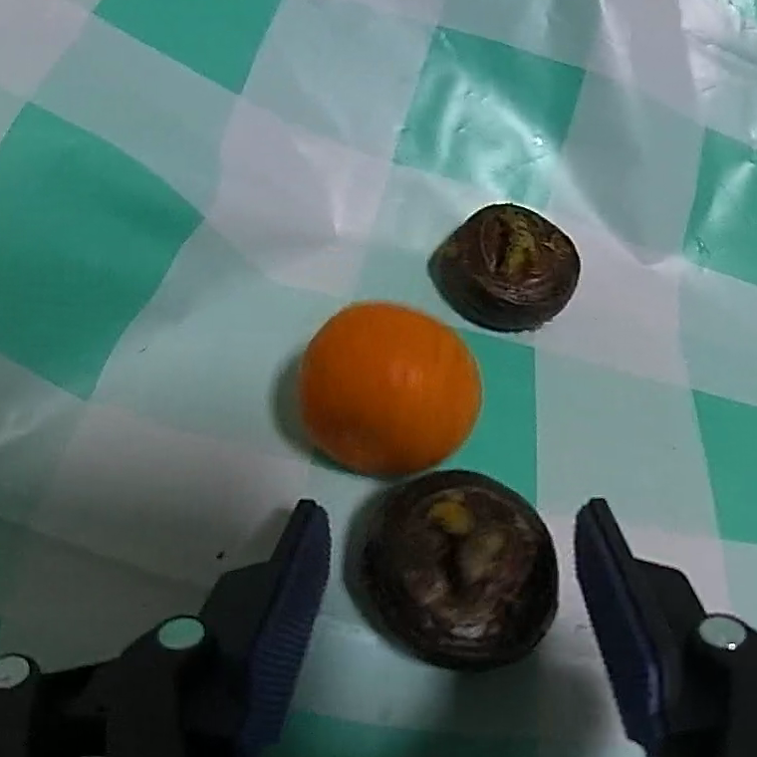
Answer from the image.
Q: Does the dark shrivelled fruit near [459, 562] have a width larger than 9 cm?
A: no
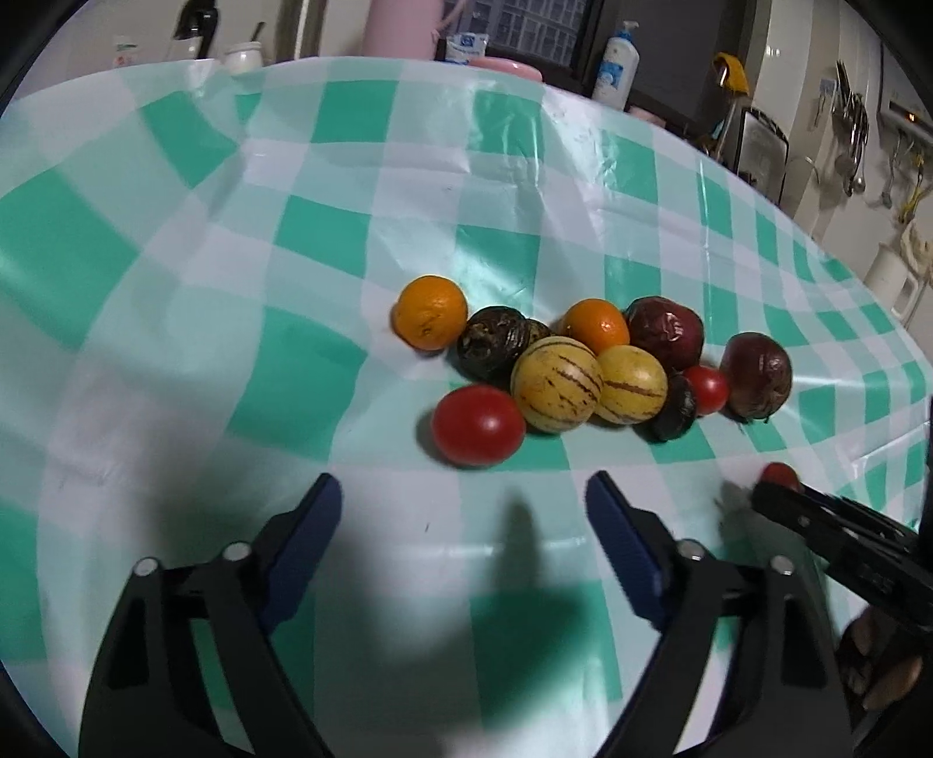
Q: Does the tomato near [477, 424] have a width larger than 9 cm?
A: no
